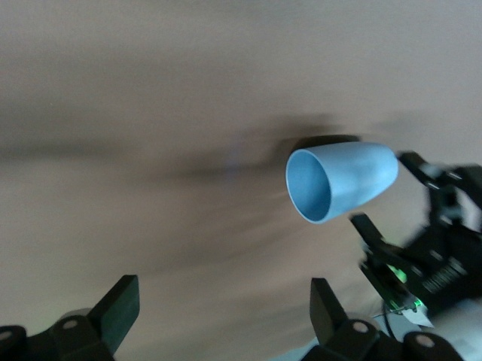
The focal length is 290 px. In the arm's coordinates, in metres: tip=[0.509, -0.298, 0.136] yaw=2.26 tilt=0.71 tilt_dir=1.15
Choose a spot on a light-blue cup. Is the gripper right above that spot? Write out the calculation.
Light-blue cup: at (332, 178)
Where the gripper would land: (174, 157)
Error right in the picture ≈ 0.122 m
Error up in the picture ≈ -0.010 m
Picture right, in the arm's axes = (cos(yaw), sin(yaw)) = (cos(2.26), sin(2.26)) = (-0.636, 0.772)
Picture up, in the arm's axes = (-sin(yaw), cos(yaw)) = (-0.772, -0.636)
Move = error right × picture right + error up × picture up = 0.122 × (-0.636, 0.772) + (-0.010) × (-0.772, -0.636) = (-0.070, 0.101) m
Target = tip + move = (0.509, -0.298) + (-0.070, 0.101) = (0.439, -0.197) m
Distance to move = √((-0.070)² + 0.101²) = 0.123 m
Lined up (within 0.02 m)? 0.123 ≥ 0.02, so no
